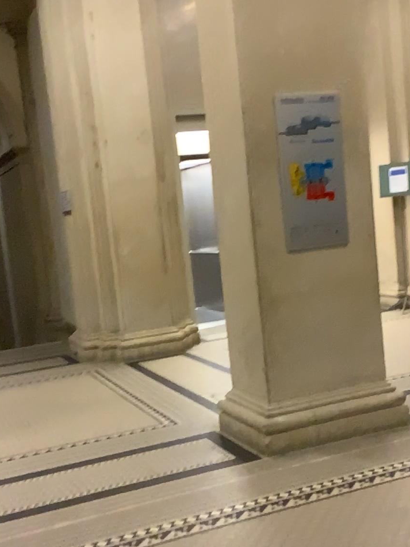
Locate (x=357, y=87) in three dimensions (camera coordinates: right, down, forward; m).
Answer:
(0.93, -1.13, 4.66)

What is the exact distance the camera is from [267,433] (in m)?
4.50

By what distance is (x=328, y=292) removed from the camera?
461cm

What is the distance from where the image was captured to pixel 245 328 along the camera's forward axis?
15.0ft

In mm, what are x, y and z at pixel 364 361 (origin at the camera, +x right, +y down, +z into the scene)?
(994, 546, 4732)

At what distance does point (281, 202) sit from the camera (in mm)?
4463

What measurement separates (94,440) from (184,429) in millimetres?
582

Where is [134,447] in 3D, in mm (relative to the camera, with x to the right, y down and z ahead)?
(-439, 1081, 4731)

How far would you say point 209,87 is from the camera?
14.8 ft

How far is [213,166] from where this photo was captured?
4718mm

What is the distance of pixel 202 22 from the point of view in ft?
14.6

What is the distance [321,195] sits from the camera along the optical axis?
4.57 meters

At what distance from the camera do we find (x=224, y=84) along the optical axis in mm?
4467
